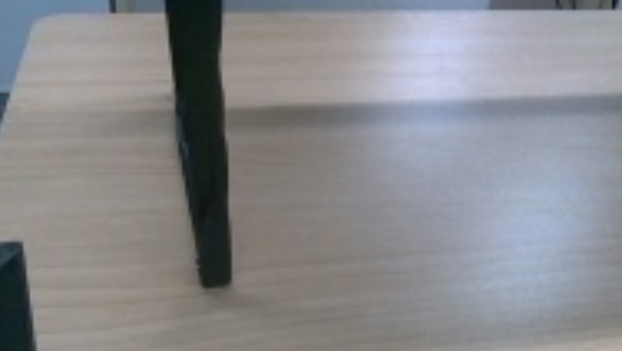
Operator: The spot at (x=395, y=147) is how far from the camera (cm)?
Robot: About 44.2 cm from the camera.
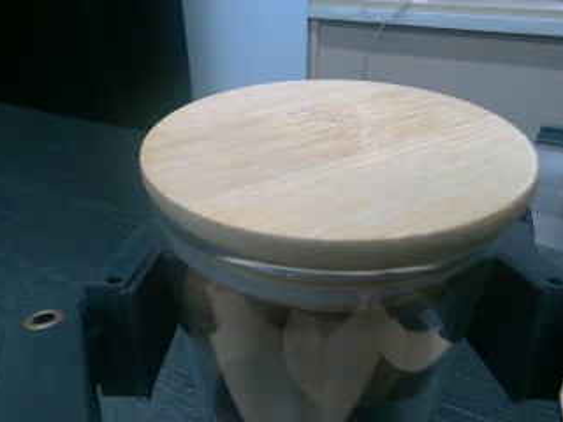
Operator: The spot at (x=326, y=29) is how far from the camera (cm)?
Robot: About 136.2 cm from the camera.
